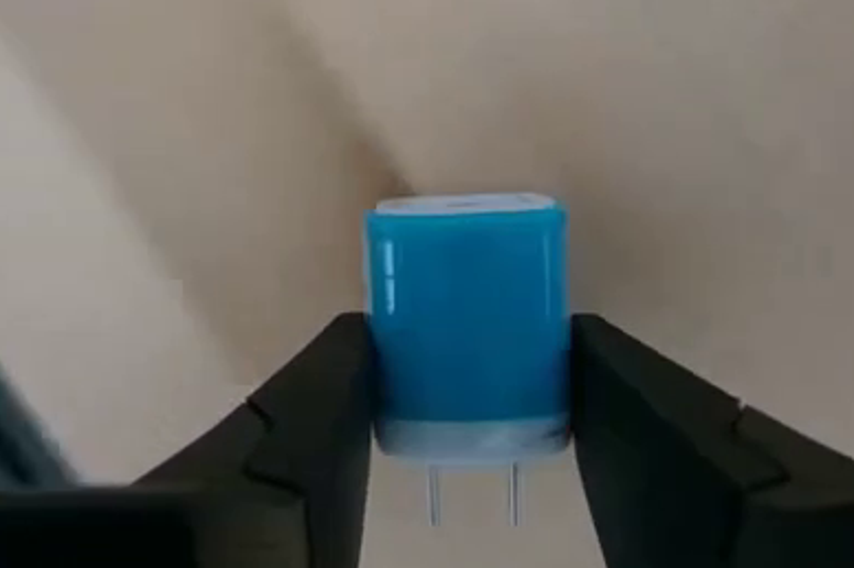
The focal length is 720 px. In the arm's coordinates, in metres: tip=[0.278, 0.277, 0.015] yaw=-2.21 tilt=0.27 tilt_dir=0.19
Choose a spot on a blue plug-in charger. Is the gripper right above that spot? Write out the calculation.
Blue plug-in charger: at (463, 326)
Where the gripper would land: (469, 342)
Offset right in the picture ≈ 0.000 m
Offset up in the picture ≈ 0.008 m
Picture right, in the arm's axes = (cos(yaw), sin(yaw)) = (cos(-2.21), sin(-2.21)) = (-0.597, -0.803)
Picture up, in the arm's axes = (-sin(yaw), cos(yaw)) = (0.803, -0.597)
Move = offset right · picture right + offset up · picture up = 0.000 · (-0.597, -0.803) + 0.008 · (0.803, -0.597) = (0.006, -0.005) m
New position = tip + move = (0.278, 0.277) + (0.006, -0.005) = (0.284, 0.272) m
Length of the move = √(0.006² + (-0.005)²) = 0.008 m
Lined up (within 0.02 m)? 0.008 < 0.02, so yes
